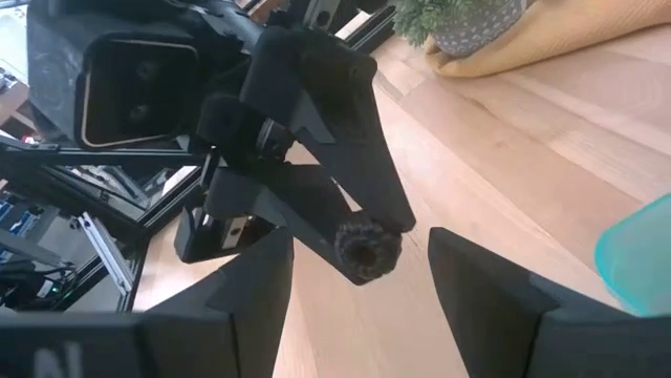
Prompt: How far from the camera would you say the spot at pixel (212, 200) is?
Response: 16.1cm

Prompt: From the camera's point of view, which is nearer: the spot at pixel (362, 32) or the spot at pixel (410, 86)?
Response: the spot at pixel (410, 86)

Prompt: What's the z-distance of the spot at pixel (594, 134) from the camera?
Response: 23.5cm

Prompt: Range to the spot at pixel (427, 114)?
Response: 35.9cm

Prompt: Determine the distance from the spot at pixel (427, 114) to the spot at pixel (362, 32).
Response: 26.7cm

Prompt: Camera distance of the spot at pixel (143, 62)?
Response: 12.3cm

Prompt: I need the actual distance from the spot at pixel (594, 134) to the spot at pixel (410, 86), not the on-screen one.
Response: 21.6cm

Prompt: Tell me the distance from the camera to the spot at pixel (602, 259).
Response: 13.6cm

